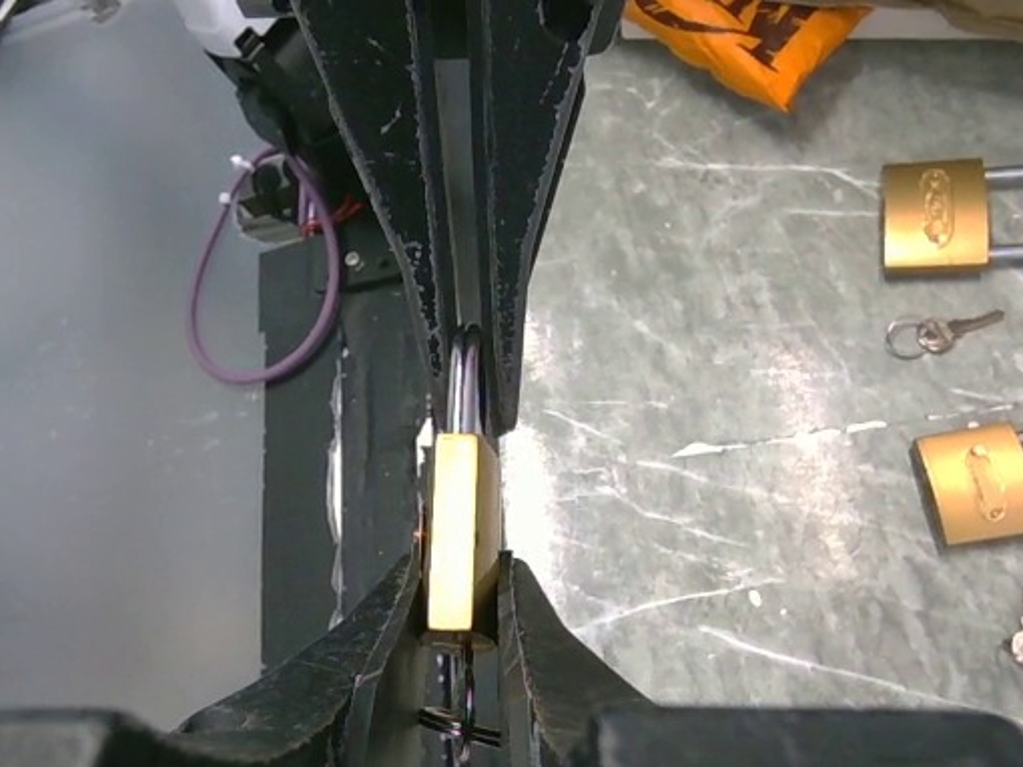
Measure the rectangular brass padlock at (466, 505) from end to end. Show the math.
Actual size ≈ 3.1 cm
Edge pixels: (458, 630), (471, 434)
Size in pixels = √((471 − 458)² + (630 − 434)²) = 196 px
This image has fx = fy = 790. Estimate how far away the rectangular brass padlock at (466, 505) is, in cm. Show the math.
Distance from the camera = focal length × actual size / size in pixels = 790 × 3.1 / 196 = 12.5 cm
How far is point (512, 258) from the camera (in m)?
0.134
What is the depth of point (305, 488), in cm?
50.5
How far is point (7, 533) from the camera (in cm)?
56.9
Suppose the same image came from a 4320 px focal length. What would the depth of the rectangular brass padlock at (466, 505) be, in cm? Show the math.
Distance from the camera = focal length × actual size / size in pixels = 4320 × 3.1 / 196 = 68.3 cm
